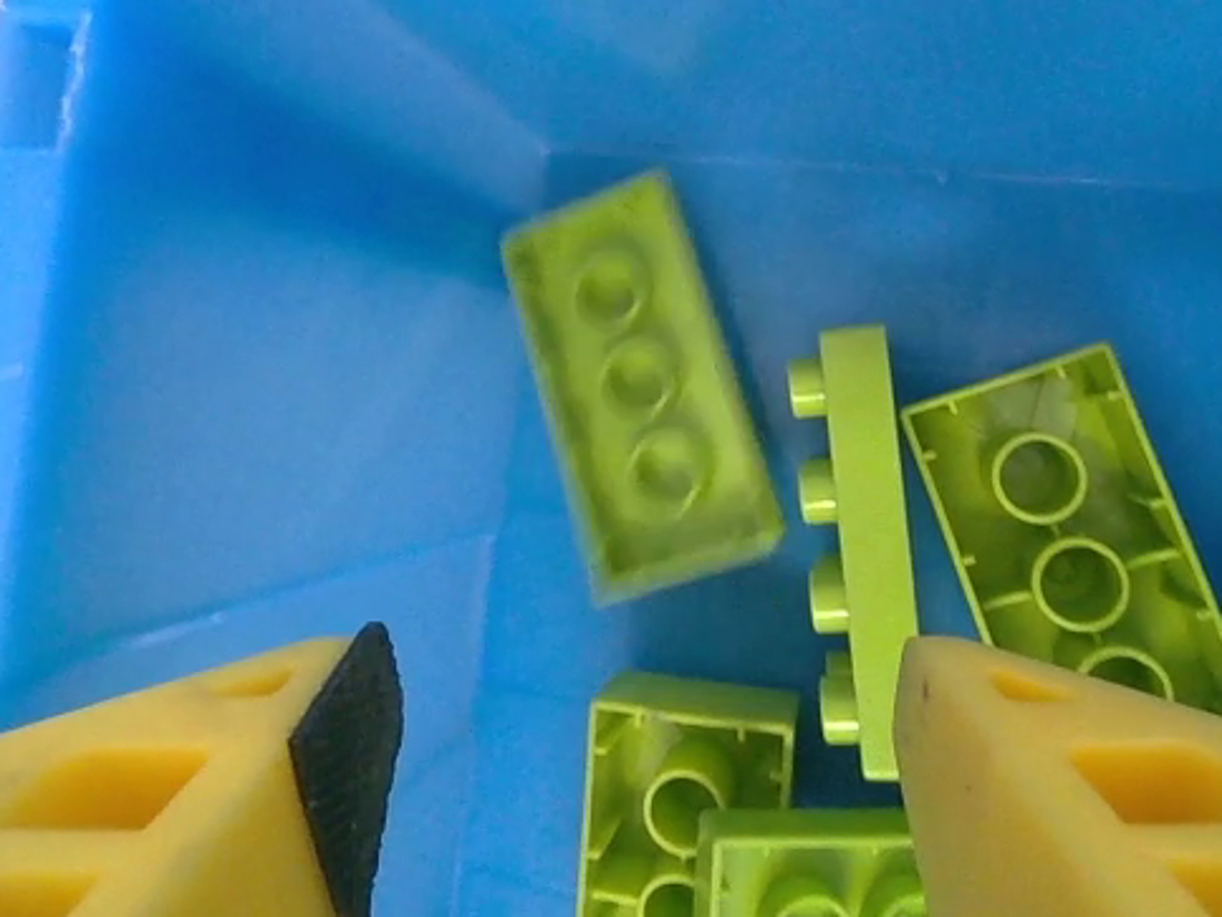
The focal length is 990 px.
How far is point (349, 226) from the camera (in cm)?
13.0
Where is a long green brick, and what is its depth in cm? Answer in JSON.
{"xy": [859, 589], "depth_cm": 13.9}
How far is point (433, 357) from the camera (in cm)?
15.6
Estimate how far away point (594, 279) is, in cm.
17.0
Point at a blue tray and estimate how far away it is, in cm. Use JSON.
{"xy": [1018, 64], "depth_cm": 11.9}
